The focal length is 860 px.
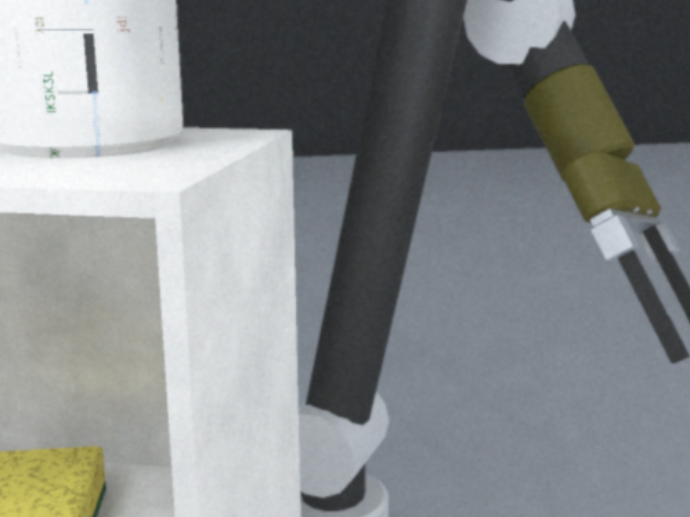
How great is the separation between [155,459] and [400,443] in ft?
1.591

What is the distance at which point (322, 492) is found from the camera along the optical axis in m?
0.742

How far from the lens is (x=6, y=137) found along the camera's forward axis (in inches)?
14.06

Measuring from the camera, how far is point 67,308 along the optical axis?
488mm

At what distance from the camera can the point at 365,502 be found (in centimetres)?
77.5

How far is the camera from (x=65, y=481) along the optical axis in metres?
0.440

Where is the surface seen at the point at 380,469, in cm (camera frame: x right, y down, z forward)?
(3.8, 22.0, 89.7)

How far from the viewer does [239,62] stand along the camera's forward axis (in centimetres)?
265.2

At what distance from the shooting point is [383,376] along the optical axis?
3.673 ft

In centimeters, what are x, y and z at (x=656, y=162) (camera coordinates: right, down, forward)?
(97.7, -30.1, 264.5)

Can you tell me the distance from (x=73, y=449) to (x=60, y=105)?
208 millimetres

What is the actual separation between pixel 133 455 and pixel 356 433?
0.265m

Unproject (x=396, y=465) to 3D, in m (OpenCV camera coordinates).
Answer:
(0.054, 0.217, 0.904)

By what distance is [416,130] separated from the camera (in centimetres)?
64.5

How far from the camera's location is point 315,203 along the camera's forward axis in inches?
82.91
